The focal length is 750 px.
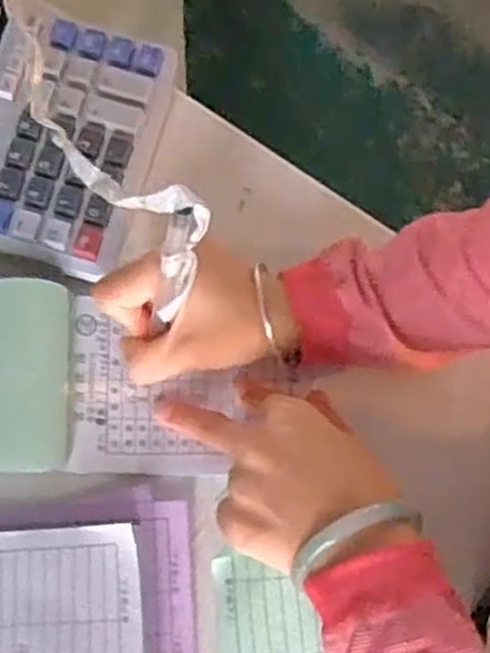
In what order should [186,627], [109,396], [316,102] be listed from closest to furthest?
[186,627] → [109,396] → [316,102]

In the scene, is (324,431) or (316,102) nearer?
(324,431)

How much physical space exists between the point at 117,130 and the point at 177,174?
0.043 metres

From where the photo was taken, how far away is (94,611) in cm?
37.4

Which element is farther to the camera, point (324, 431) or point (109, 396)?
point (109, 396)

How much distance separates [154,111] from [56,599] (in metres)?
0.296

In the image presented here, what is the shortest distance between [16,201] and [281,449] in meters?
0.222

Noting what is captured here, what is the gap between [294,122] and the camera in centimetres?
149.7

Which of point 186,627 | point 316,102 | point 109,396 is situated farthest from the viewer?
point 316,102

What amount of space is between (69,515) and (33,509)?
0.070 feet

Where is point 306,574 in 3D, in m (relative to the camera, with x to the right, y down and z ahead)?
(0.028, 0.114, 0.331)

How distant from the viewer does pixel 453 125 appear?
154.6cm

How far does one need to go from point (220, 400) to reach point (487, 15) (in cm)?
148.1

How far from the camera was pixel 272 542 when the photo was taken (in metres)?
0.341

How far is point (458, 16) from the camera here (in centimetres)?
166.5

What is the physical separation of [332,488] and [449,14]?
155.1 centimetres

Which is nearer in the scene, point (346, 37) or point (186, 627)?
point (186, 627)

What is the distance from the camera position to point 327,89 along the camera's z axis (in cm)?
153.1

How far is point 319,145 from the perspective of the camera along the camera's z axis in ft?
4.856

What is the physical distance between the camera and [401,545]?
1.052 feet

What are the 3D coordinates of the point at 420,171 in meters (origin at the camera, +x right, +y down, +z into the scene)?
(0.323, -0.275, 1.476)

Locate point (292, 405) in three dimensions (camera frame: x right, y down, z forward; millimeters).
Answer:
(22, 40, 359)

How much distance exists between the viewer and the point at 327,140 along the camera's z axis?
149.2cm
